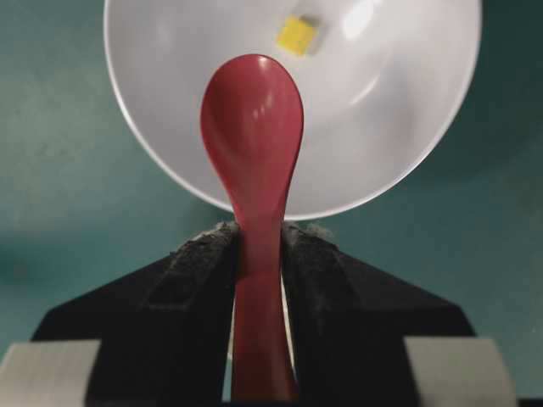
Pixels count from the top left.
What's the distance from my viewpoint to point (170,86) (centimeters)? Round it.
24 cm

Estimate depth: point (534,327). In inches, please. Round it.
11 in

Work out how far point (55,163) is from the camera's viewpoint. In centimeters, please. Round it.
33 cm

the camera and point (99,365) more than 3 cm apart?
yes

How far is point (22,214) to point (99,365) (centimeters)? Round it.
30 cm

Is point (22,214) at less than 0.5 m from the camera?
yes

